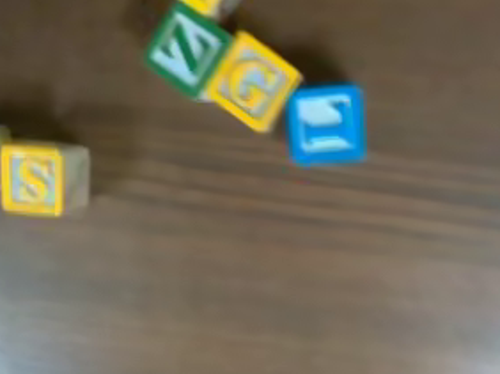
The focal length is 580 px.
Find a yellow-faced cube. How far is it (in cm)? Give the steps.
Position in the image: (256, 80)
Opposite edges: (220, 62), (286, 104)
Size in the image = √((286 − 220)² + (104 − 62)²) = 78 px
Physical size ≈ 3.3 cm
Distance = focal length × physical size / size in the image = 580 × 3.3 / 78 = 24.5 cm
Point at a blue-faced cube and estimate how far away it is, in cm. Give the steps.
Position in the image: (327, 107)
Opposite edges: (324, 88), (330, 164)
Size in the image = √((330 − 324)² + (164 − 88)²) = 76 px
Physical size ≈ 3.2 cm
Distance = focal length × physical size / size in the image = 580 × 3.2 / 76 = 24.4 cm
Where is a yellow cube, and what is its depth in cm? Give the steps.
Position in the image: (46, 169)
Opposite edges: (0, 179), (89, 179)
Size in the image = 89 − 0 = 89 px
Physical size ≈ 4.1 cm
Distance = focal length × physical size / size in the image = 580 × 4.1 / 89 = 26.7 cm
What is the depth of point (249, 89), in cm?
24.4
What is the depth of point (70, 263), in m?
0.308
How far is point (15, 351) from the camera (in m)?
0.326
